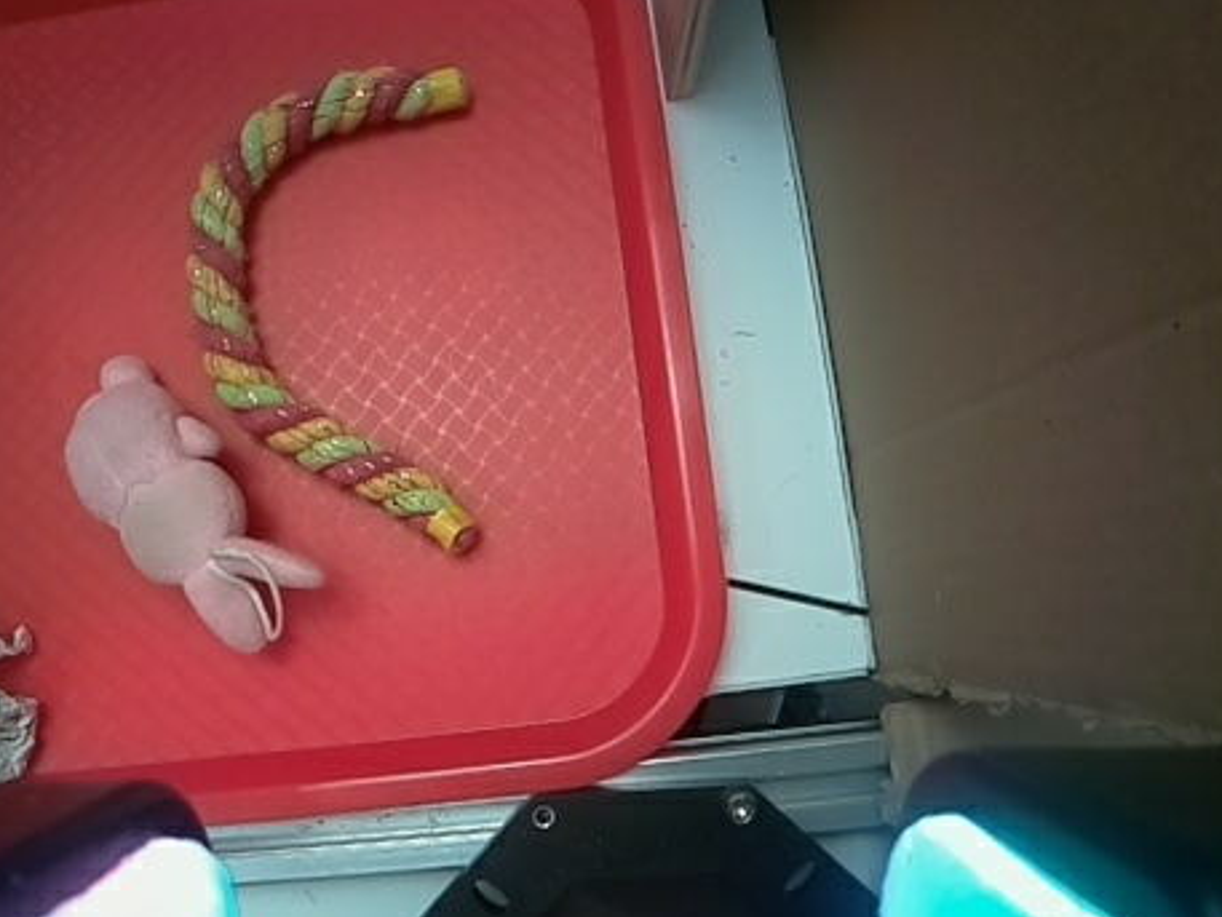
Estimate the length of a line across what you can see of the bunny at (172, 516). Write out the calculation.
Real size ≈ 3.8 cm
Edge pixels: (128, 554), (226, 471)
Apparent size = √((226 - 128)² + (554 - 471)²) = 128 px
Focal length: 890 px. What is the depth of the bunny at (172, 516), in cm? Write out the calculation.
Depth = focal length · real size / apparent size = 890 · 3.8 / 128 = 26.4 cm
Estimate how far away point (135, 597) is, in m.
0.291
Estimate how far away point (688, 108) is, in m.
0.299
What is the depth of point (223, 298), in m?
0.283
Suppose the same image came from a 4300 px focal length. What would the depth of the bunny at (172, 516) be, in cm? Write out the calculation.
Depth = focal length · real size / apparent size = 4300 · 3.8 / 128 = 127.7 cm
